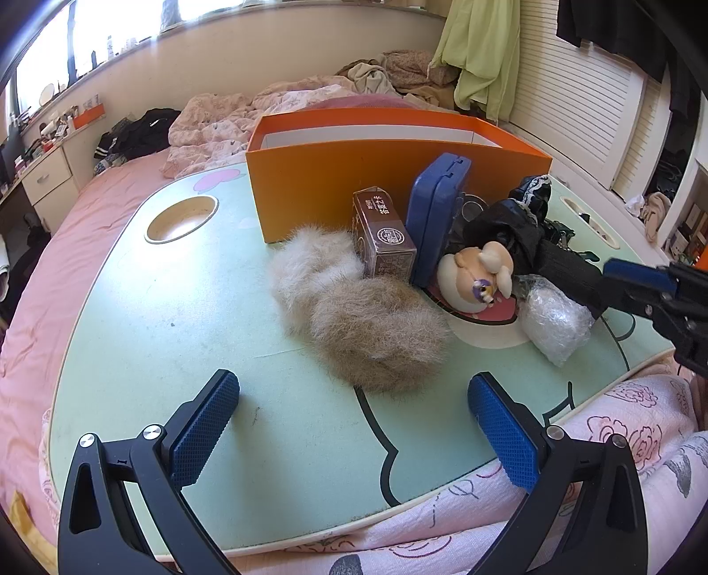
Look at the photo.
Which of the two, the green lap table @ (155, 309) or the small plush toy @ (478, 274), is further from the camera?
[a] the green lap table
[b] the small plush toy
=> [a]
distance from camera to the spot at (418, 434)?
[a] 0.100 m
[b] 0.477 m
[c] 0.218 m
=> [a]
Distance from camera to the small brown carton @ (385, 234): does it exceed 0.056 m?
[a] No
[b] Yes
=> [b]
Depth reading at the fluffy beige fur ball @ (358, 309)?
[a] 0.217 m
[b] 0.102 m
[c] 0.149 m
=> [b]
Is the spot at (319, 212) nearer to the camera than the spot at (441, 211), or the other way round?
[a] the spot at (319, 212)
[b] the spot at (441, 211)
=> [b]
